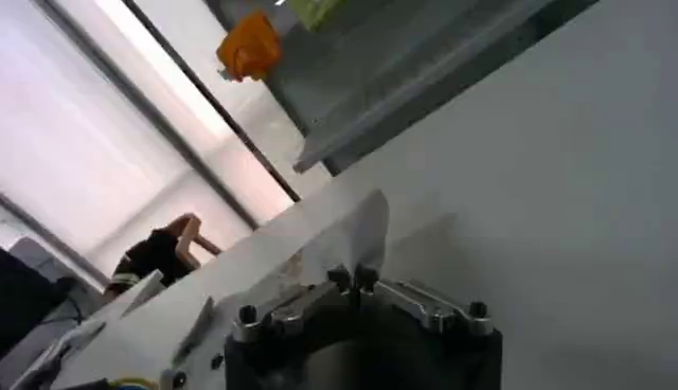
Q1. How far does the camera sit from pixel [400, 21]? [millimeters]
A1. 1268

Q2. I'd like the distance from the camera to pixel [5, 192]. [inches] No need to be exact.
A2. 84

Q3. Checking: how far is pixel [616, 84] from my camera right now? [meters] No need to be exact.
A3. 0.30

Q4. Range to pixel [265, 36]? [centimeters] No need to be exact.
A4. 97

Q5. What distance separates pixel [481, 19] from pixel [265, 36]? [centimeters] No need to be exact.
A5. 67

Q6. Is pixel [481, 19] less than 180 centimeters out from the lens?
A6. Yes.

